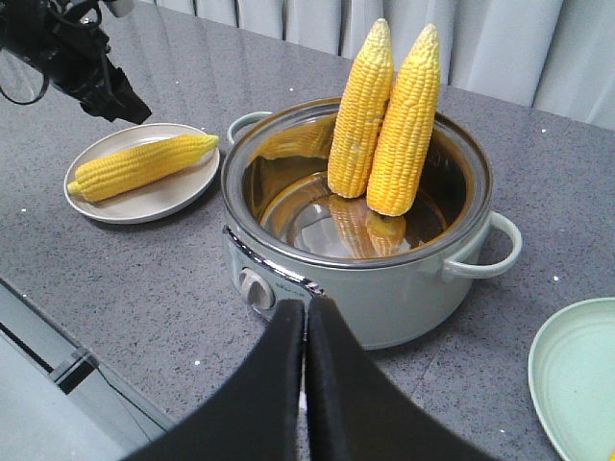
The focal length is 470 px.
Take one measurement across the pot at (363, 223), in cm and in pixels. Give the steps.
Actual size ≈ 23.1 cm
Edges: (224, 229), (505, 217)
Apparent size = √((505 - 224)² + (229 - 217)²) = 281 px
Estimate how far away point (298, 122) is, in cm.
49.7
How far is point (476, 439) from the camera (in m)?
0.380
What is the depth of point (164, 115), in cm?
75.4
